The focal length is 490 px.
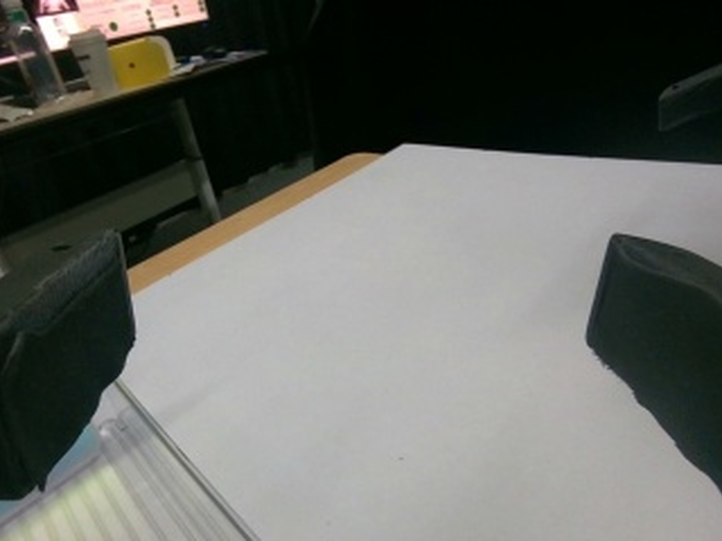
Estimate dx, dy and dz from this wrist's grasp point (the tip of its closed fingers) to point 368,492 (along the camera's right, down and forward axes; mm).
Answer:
(2, 109, 133)

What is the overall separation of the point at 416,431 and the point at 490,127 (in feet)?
3.100

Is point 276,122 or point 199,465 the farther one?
point 276,122

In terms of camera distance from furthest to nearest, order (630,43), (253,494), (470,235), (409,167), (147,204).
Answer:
(147,204) > (630,43) > (409,167) > (470,235) > (253,494)

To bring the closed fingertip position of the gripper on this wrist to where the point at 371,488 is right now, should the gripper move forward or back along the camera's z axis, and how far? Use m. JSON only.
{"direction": "forward", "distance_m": 0.135}

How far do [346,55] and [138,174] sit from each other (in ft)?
3.486

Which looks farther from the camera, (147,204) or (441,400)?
(147,204)

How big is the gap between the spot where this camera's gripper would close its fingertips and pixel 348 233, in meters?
0.384

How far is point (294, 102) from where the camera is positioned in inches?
105.22

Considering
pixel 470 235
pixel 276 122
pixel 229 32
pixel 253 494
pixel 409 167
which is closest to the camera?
pixel 253 494

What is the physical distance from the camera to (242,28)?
2.251 meters

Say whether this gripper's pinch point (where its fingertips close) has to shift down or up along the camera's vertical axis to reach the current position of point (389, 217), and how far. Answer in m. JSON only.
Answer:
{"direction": "up", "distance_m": 0.057}

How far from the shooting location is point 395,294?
391 millimetres

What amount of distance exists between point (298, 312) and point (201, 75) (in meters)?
1.082

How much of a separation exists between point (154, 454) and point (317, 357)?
4.66 inches

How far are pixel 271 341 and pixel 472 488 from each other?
176mm

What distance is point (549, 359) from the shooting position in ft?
1.017

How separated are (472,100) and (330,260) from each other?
79.9cm

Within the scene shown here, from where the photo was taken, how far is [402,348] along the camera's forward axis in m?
0.334

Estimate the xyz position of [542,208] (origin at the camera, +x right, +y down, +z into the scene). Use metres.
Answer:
(0.172, -0.059, 0.481)

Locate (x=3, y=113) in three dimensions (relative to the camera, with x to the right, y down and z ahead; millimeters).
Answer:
(-860, -378, 1109)

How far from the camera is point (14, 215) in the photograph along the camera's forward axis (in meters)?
1.626

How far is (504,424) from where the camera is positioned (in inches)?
10.66

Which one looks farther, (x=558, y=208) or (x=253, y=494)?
(x=558, y=208)

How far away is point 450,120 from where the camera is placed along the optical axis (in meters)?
1.184

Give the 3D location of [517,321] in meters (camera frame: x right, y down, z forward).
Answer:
(0.107, 0.035, 0.344)

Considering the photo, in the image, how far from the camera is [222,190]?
2.529m
